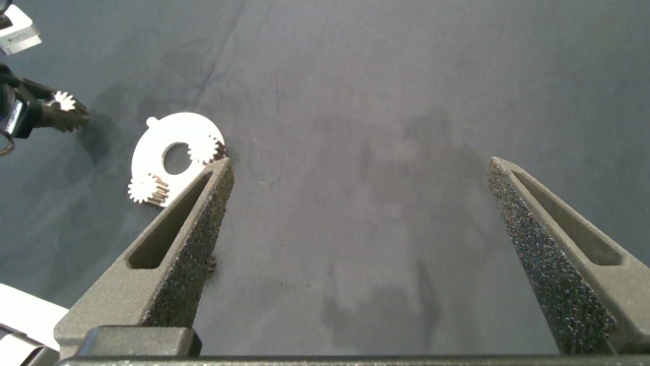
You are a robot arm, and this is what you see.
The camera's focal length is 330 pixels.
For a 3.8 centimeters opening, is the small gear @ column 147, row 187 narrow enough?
no
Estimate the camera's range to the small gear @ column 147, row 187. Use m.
0.42 meters
